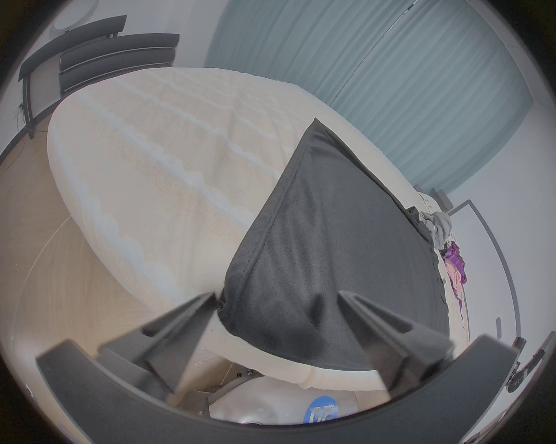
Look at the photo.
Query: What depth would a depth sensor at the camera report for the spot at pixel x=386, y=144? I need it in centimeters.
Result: 122.2
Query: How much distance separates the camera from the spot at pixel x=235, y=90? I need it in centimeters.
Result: 28.3
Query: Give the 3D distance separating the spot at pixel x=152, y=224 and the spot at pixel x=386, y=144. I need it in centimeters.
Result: 183.6
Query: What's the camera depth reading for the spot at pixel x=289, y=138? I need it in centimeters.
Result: 24.2
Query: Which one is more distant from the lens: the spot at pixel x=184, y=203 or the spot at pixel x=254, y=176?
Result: spot at pixel x=254, y=176
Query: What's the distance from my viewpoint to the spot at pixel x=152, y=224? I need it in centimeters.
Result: 8.9
